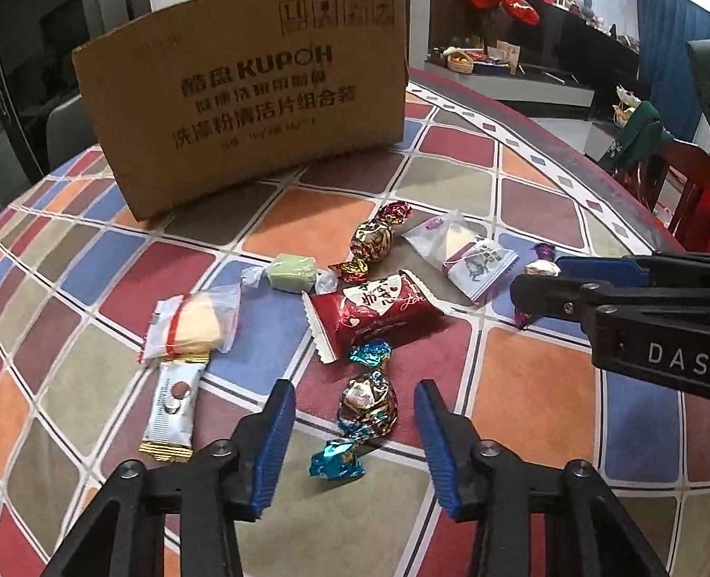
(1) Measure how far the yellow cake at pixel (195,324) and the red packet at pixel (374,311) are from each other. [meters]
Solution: Around 0.087 m
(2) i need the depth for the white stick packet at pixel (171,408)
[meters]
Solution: Around 0.114 m
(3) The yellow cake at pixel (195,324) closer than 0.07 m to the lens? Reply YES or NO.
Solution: NO
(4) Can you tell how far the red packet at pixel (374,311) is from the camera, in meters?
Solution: Around 0.136 m
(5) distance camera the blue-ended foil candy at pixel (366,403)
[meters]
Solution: Around 0.112 m
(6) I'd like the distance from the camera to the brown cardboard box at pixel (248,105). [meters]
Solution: Around 0.184 m
